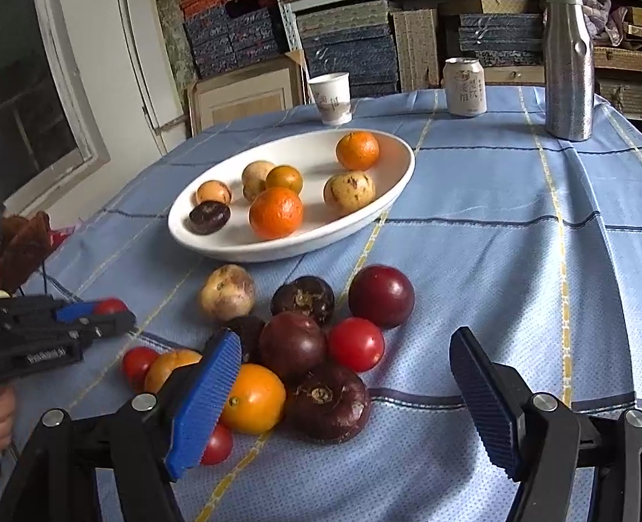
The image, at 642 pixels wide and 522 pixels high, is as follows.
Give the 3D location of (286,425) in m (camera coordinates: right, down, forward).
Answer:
(-0.019, 0.086, 0.167)

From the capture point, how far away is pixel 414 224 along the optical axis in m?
0.283

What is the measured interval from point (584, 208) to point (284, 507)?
304 millimetres

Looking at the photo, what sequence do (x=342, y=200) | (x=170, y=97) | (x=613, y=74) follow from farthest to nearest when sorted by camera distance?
(x=170, y=97) > (x=613, y=74) > (x=342, y=200)

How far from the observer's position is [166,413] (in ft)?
0.251

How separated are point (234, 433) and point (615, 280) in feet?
0.816

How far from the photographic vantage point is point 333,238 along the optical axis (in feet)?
0.858

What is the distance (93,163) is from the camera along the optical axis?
1.243 m

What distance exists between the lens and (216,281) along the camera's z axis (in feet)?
0.782

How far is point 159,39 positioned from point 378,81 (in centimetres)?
110.0

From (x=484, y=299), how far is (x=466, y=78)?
0.383 meters

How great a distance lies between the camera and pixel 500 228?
250 mm

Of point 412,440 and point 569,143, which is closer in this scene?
point 412,440

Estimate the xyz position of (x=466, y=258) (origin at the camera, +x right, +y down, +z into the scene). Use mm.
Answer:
(105, -1, 235)

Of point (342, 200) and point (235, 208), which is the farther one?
point (235, 208)

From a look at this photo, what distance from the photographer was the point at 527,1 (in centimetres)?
90.9

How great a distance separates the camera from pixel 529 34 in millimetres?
912

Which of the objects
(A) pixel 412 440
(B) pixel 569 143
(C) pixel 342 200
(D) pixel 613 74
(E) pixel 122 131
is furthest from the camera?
(E) pixel 122 131

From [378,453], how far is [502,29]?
1.400m

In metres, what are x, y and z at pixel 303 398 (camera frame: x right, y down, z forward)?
(-0.009, 0.067, 0.161)

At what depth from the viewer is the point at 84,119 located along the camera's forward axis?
1.164 meters

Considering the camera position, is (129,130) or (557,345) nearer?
(557,345)

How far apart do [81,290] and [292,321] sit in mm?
310
